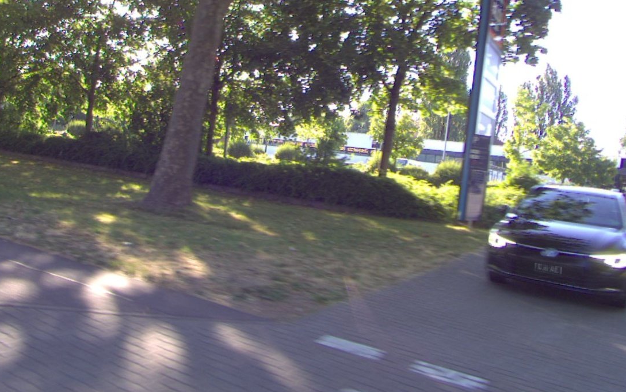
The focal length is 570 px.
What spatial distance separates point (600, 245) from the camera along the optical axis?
744cm

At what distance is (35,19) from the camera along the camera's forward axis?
21936mm

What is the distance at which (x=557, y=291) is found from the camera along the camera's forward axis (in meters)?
8.39

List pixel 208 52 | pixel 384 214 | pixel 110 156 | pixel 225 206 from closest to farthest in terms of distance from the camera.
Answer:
1. pixel 208 52
2. pixel 225 206
3. pixel 384 214
4. pixel 110 156

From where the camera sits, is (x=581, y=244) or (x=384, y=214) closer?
(x=581, y=244)

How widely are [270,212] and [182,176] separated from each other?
2.73m

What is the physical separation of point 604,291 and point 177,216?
272 inches

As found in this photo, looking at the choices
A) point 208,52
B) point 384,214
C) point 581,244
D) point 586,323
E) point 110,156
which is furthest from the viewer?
point 110,156

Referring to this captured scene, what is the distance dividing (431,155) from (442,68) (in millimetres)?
51090

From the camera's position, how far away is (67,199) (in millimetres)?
11788

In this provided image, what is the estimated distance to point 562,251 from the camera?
7.53 metres

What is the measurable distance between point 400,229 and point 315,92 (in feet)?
18.0

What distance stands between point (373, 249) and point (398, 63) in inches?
308

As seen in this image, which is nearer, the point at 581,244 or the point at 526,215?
the point at 581,244

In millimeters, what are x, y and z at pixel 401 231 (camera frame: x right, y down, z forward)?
(1906, 735, 12762)

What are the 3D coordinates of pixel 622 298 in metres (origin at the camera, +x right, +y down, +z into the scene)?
(3.86, 1.23, 7.58)

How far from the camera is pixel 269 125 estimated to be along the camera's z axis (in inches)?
873

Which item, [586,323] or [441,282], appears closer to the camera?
[586,323]

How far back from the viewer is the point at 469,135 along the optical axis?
15807mm

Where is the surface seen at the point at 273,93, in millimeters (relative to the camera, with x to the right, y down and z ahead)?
(-1529, -3769, 21459)

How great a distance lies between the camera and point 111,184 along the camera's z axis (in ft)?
52.6

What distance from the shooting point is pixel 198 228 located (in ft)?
31.3

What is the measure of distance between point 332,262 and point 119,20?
17284mm
